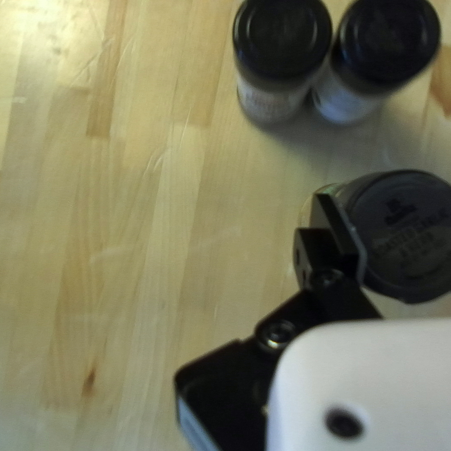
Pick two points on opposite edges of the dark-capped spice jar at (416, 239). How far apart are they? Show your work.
Actual size ~ 4.3 cm
Edges: (393, 170), (436, 297)
Size in pixels = sqrt((436 - 393)**2 + (297 - 170)**2) = 134 px
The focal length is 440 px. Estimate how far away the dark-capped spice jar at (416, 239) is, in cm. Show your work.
Depth = focal length * actual size / size in pixels = 440 * 4.3 / 134 = 14.1 cm
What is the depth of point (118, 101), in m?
0.30
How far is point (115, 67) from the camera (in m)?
0.30
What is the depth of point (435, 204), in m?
0.14
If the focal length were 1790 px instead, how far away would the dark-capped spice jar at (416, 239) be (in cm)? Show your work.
Depth = focal length * actual size / size in pixels = 1790 * 4.3 / 134 = 57.4 cm
